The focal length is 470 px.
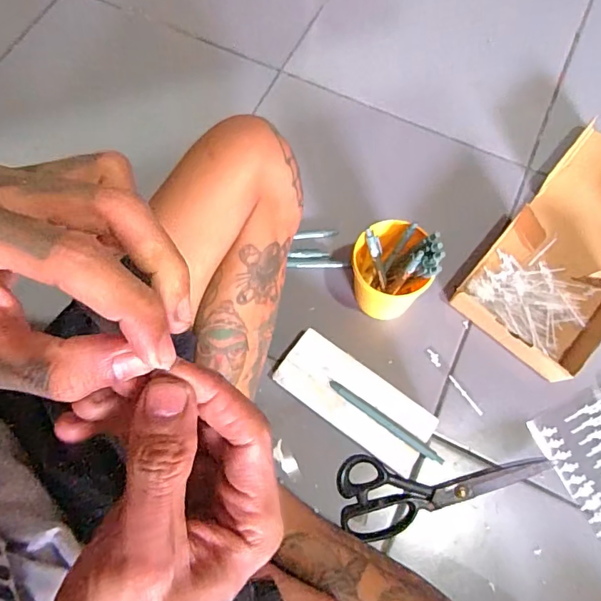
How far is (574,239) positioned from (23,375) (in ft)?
2.096

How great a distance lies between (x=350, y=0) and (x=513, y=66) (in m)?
0.293

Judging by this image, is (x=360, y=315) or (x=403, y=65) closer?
(x=360, y=315)

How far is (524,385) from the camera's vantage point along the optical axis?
0.555 m

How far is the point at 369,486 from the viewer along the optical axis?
1.721 feet

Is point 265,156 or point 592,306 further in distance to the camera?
point 592,306

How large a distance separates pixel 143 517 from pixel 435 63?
70.5 centimetres

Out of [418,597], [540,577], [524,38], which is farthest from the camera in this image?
[524,38]

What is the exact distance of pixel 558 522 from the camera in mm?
512

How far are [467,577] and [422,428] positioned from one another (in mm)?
160

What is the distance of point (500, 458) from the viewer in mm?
532

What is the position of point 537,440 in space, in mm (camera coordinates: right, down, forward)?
(275, 160, 534)

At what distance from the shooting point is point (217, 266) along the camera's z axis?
0.455 m

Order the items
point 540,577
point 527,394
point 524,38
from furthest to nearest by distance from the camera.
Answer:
point 524,38, point 527,394, point 540,577

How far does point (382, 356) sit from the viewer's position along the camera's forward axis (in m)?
0.577

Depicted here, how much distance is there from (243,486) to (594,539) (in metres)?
0.495

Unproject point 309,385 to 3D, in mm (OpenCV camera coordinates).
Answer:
(12, 94, 538)

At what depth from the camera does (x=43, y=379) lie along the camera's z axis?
168 millimetres

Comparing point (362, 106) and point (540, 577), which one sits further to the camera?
point (362, 106)

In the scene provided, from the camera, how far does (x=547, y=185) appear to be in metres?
0.614

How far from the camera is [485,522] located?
518 mm

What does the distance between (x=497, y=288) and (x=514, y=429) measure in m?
0.173

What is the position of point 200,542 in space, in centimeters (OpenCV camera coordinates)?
(-3.8, 9.3, 19.0)
